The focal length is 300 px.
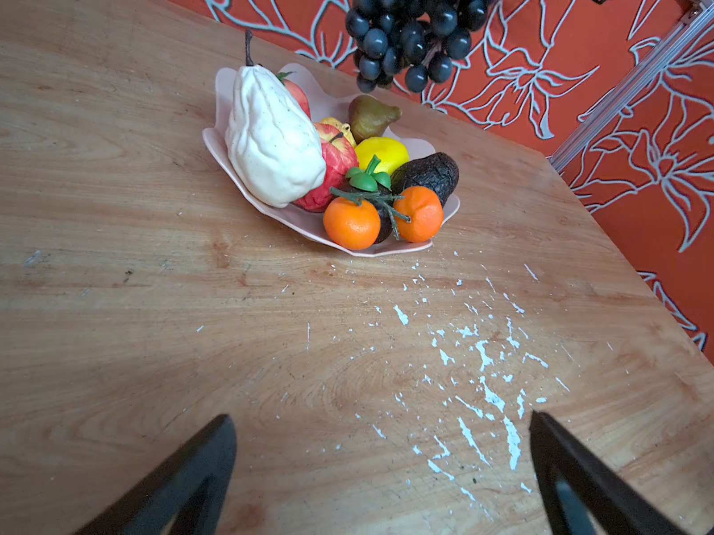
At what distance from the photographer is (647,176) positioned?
0.634 meters

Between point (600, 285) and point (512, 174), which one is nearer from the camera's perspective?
point (600, 285)

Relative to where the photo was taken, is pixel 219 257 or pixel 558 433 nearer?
pixel 558 433

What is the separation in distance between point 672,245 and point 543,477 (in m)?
0.812

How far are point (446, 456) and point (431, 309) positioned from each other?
12.2cm

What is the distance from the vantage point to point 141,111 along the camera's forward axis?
30.6 cm

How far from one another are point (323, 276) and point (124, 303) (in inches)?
5.53

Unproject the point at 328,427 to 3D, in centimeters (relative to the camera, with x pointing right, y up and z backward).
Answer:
(-1.8, -10.1, -20.8)

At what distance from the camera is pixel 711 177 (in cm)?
54.0

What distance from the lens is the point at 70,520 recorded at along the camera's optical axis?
149 mm

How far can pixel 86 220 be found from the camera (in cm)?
22.8

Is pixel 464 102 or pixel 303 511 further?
pixel 464 102

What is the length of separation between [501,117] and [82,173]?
76.9 cm

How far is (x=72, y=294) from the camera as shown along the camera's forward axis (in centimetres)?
19.9

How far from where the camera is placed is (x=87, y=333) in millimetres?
190

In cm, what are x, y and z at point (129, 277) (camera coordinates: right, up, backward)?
(-15.4, -0.6, -21.7)

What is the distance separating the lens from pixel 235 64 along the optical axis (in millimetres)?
421

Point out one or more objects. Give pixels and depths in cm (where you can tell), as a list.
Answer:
- rough avocado (428,174): 27.1 cm
- smooth lemon (383,153)
